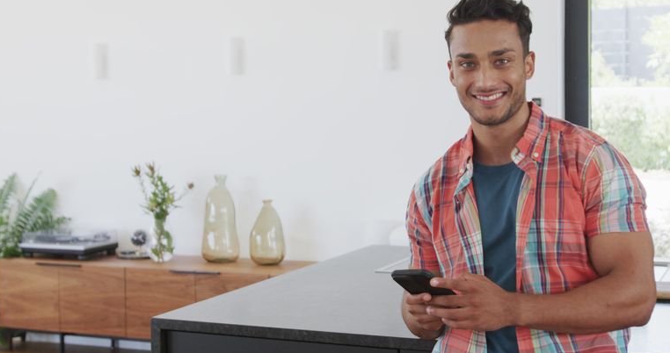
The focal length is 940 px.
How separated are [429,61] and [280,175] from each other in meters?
1.04

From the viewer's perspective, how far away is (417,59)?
476cm

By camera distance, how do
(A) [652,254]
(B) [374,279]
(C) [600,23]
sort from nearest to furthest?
(A) [652,254] → (B) [374,279] → (C) [600,23]

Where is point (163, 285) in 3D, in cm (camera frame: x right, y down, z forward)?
(-88, 56, 489)

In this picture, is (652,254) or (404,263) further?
(404,263)

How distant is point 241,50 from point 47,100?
1332mm

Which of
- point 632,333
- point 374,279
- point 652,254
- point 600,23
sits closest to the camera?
point 652,254

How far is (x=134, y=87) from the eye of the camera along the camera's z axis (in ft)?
17.8

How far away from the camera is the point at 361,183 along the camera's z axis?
4.94 metres

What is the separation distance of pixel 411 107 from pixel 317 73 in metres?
0.55

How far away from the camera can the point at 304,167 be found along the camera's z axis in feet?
16.6

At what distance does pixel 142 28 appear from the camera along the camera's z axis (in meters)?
5.37

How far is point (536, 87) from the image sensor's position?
452cm

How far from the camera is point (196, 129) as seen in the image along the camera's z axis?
5279 mm

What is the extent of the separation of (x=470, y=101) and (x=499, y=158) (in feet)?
0.41

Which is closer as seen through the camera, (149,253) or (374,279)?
(374,279)

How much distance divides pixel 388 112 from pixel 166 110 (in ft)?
4.34

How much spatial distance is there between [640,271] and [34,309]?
4.30m

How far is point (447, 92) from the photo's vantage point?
469cm

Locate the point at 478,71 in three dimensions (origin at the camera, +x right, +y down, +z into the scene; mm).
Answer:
(262, -192, 1696)

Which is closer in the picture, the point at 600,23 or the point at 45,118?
the point at 600,23

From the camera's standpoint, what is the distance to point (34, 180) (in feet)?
18.6

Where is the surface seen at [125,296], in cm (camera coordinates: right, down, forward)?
(-110, 63, 498)
